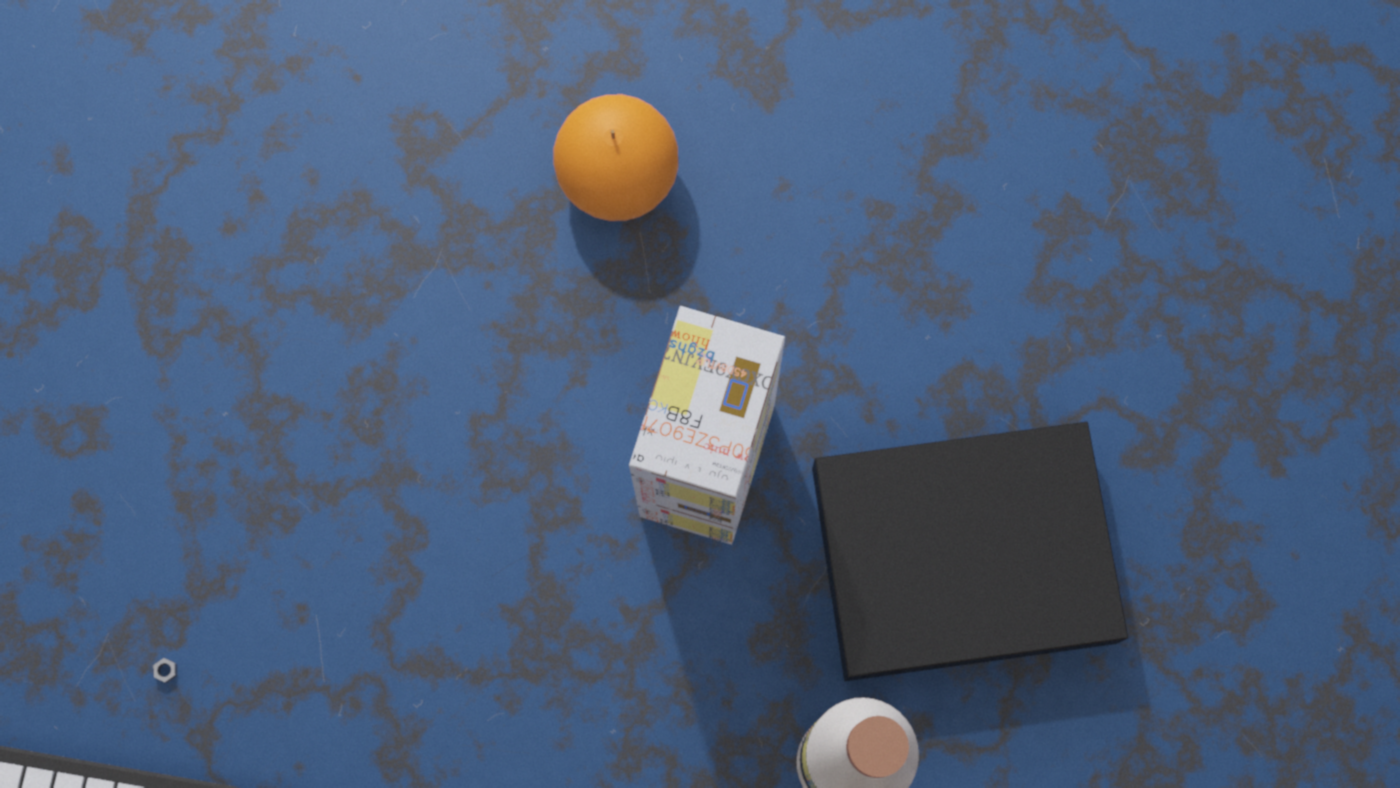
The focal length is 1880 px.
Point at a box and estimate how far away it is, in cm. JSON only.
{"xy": [706, 424], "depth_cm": 102.8}
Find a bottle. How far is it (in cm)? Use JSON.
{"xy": [858, 748], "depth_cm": 93.1}
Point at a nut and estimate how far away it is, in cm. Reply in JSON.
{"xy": [170, 675], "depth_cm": 116.3}
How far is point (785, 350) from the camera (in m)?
1.22
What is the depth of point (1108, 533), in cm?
115.1
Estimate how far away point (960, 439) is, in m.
1.16
